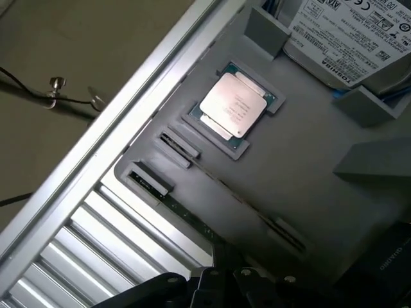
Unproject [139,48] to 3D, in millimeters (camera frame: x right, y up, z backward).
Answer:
(-286, 475, -1099)

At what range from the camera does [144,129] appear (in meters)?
0.21

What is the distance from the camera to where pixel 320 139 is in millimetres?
208

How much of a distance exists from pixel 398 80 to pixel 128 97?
19.5 centimetres

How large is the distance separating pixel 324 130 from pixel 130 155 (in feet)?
0.54

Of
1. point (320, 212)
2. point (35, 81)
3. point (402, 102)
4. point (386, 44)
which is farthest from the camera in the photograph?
point (35, 81)

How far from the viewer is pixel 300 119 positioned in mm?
209

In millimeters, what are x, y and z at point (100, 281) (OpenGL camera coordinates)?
(-89, -107, -214)

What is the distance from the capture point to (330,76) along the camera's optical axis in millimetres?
189

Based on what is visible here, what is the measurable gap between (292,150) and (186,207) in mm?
99

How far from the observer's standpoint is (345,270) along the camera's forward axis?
0.20 metres

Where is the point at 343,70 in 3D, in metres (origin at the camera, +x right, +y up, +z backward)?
(0.096, 0.060, -0.173)

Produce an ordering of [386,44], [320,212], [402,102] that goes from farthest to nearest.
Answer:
[320,212] > [402,102] > [386,44]

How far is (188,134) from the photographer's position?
21.0 cm

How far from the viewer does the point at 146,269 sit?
0.21 m

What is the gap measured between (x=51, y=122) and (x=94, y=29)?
45.8 cm

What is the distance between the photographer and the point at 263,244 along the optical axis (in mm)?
206

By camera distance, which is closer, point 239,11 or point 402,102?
point 402,102

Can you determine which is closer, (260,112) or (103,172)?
(260,112)

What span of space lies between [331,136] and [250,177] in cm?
7.5

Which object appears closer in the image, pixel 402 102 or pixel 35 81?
pixel 402 102

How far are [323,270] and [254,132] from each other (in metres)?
0.12

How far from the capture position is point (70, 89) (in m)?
1.10
